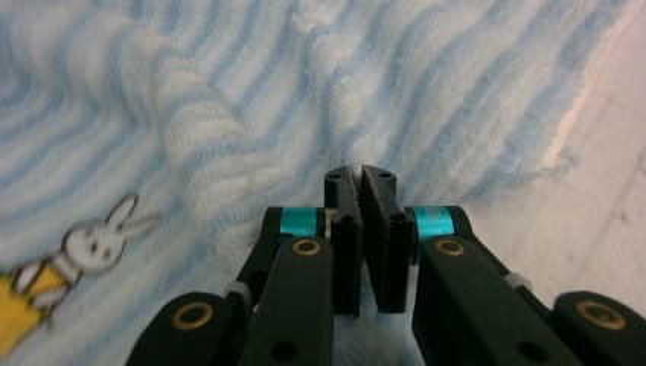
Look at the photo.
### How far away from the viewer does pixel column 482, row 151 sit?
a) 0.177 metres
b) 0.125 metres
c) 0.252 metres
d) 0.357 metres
b)

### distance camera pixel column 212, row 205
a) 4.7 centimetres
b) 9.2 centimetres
b)

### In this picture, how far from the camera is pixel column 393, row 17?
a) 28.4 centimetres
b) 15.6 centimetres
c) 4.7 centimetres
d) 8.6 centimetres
b)

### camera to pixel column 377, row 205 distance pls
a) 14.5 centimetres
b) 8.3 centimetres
b)

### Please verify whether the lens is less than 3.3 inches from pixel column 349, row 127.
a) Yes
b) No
b)

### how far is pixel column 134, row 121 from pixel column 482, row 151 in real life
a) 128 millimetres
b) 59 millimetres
a)

